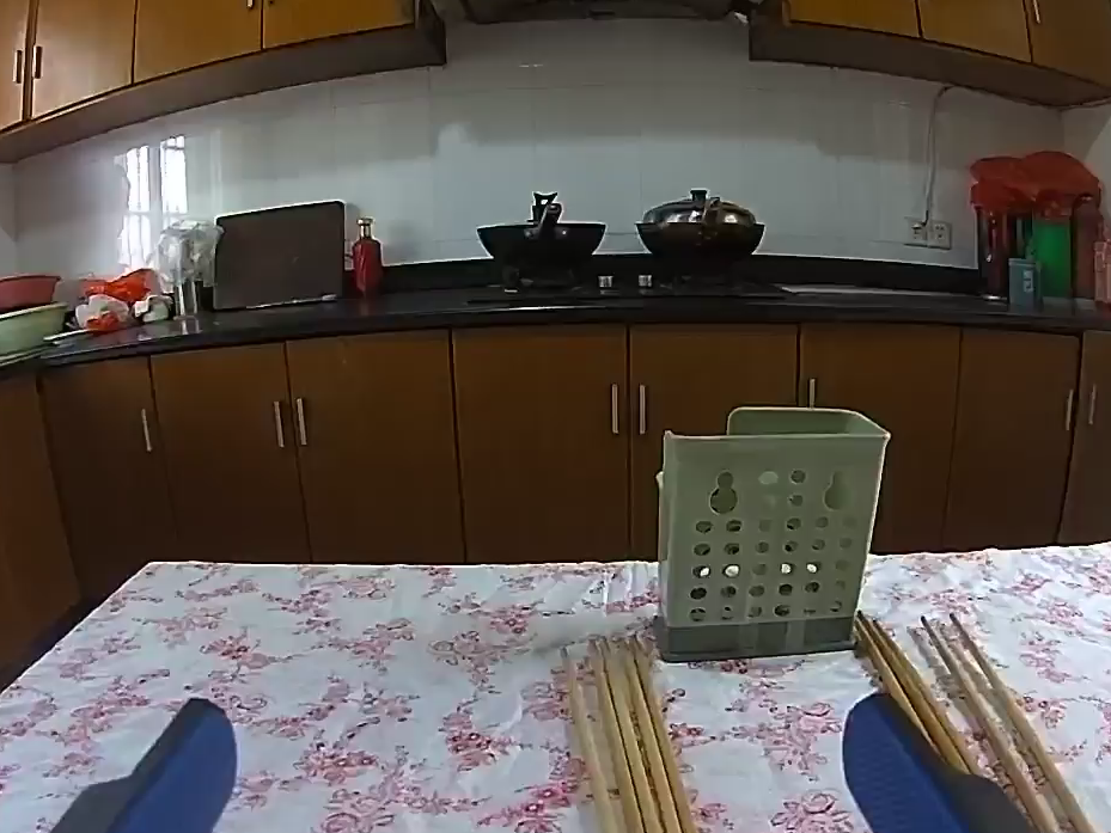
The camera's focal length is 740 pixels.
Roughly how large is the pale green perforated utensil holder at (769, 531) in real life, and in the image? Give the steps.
Physical size: about 15.0 cm
Edges: (769, 654), (775, 409)
Size in pixels = sqrt((775 - 769)^2 + (654 - 409)^2) = 245 px
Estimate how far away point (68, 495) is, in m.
1.656
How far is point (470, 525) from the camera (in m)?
1.631
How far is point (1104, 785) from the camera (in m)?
0.269
